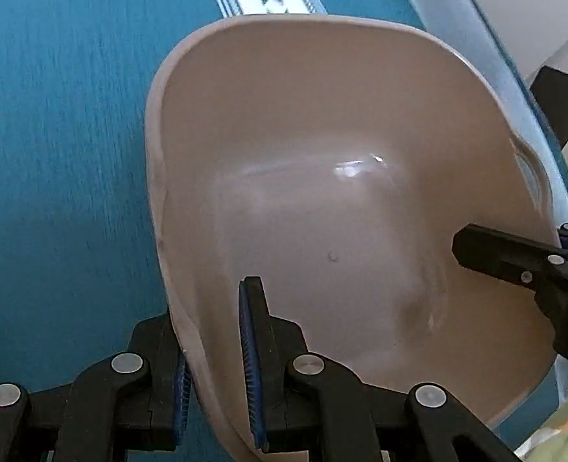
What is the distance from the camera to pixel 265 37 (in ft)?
0.448

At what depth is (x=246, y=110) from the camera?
0.523 ft

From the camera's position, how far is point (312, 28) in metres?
0.141

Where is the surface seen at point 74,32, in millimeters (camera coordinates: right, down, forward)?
(-118, -115, 187)

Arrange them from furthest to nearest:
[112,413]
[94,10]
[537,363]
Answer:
[94,10] > [537,363] > [112,413]

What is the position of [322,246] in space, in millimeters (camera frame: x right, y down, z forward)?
(17, 7, 179)

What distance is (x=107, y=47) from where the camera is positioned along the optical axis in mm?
191

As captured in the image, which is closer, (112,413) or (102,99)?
(112,413)

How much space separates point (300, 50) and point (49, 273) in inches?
5.52

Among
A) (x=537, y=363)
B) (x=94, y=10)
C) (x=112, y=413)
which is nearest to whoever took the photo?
(x=112, y=413)

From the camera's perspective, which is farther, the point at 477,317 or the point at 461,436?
the point at 477,317

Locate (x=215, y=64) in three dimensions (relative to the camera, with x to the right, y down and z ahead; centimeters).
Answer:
(-2.3, -5.9, 13.1)

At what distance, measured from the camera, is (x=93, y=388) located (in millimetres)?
66

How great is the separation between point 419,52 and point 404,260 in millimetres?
98

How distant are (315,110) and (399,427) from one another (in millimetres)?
142

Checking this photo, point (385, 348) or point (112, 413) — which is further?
point (385, 348)

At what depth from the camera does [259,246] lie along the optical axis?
169 millimetres

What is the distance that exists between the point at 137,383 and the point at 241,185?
4.53 inches

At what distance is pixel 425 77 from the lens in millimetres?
172

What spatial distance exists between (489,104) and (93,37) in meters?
0.218

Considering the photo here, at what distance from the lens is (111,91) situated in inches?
7.24

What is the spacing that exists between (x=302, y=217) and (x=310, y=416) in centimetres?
11.7

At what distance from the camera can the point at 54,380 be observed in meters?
0.135
